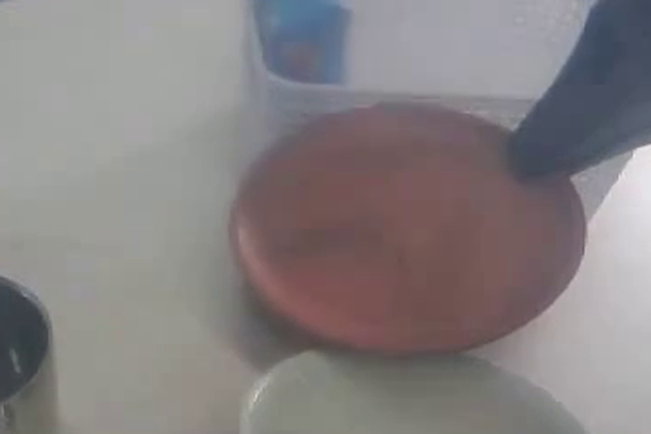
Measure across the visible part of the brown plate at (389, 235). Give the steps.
True size ≈ 15.6 cm
Edges: (231, 229), (585, 229)
Apparent size = 585 - 231 = 354 px
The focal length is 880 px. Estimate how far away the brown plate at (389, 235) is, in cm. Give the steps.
Depth = focal length · true size / apparent size = 880 · 15.6 / 354 = 38.8 cm
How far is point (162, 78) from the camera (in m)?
0.59
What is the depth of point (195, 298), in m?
0.43
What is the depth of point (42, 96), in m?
0.55
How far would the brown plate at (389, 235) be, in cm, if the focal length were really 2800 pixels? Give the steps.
Depth = focal length · true size / apparent size = 2800 · 15.6 / 354 = 123.4 cm
